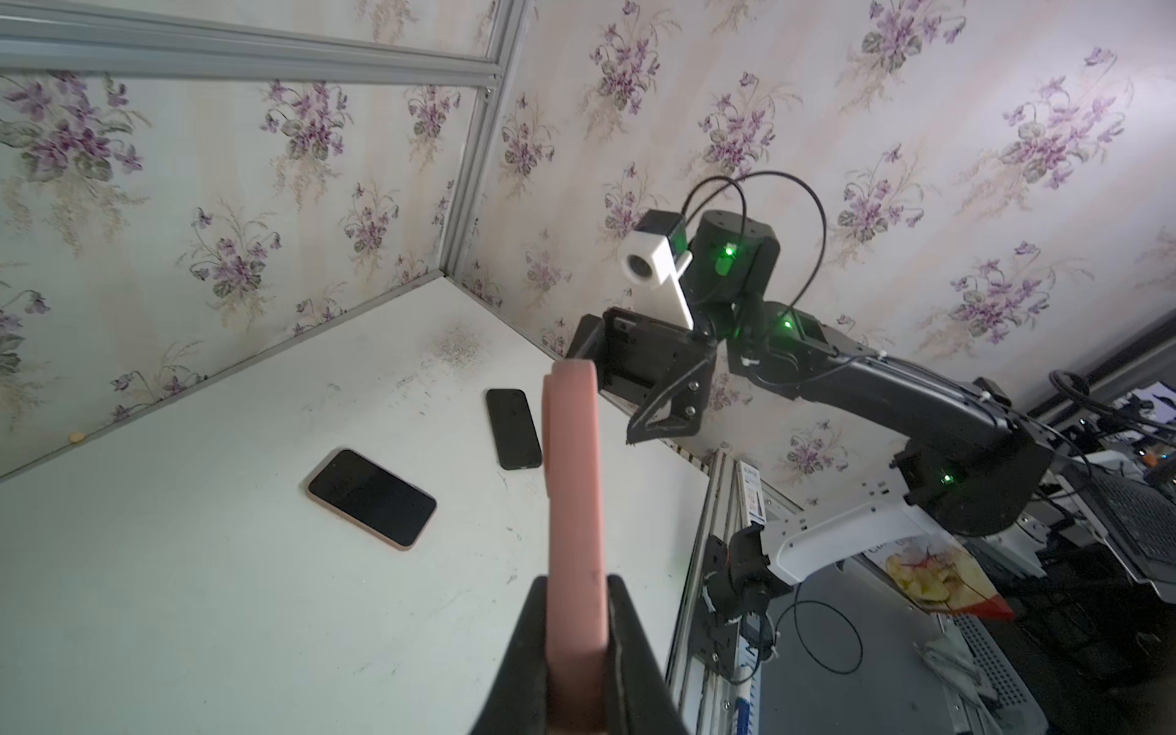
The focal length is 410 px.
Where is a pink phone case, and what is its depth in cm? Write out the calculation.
Location: (577, 593)
Edges: (549, 546), (602, 545)
Size in the image = √((602 − 549)² + (546 − 545)²) = 53 px
True size ≈ 1.0 cm
Distance from the camera = focal length × true size ÷ size in the image = 410 × 1.0 ÷ 53 = 7.7 cm
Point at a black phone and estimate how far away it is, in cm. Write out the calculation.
Location: (516, 440)
Edges: (505, 389), (522, 467)
Size in the image = √((522 − 505)² + (467 − 389)²) = 80 px
True size ≈ 14.6 cm
Distance from the camera = focal length × true size ÷ size in the image = 410 × 14.6 ÷ 80 = 74.8 cm
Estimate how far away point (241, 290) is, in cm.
57.7
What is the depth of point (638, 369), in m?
0.37
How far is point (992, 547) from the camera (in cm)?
110.9
